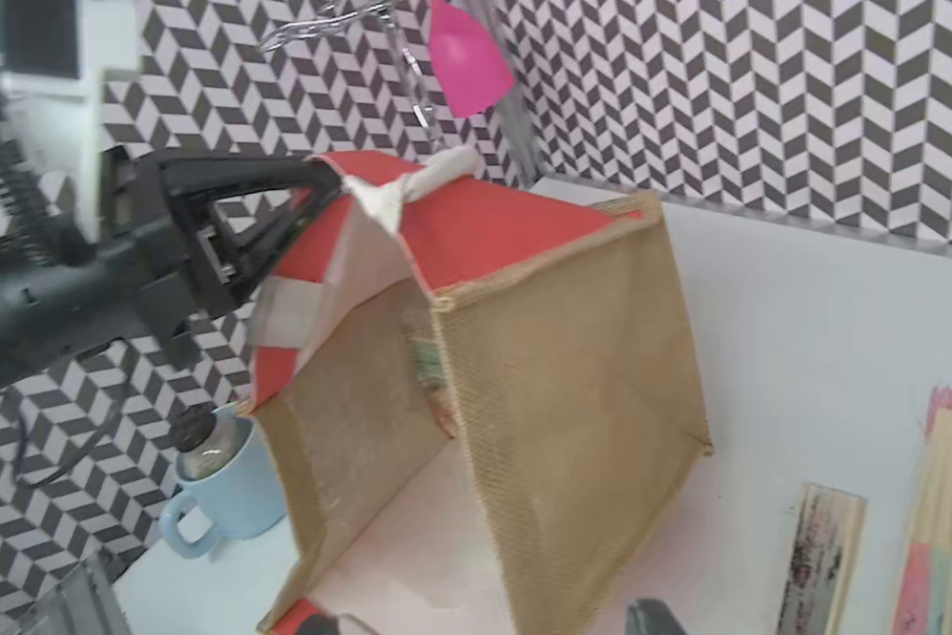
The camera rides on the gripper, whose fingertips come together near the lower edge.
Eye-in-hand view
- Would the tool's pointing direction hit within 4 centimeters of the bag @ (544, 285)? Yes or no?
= no
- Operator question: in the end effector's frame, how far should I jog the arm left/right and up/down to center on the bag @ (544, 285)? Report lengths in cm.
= 6.2 to the right / 5.7 down
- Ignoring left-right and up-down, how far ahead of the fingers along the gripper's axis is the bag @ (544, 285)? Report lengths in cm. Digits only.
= 20.9
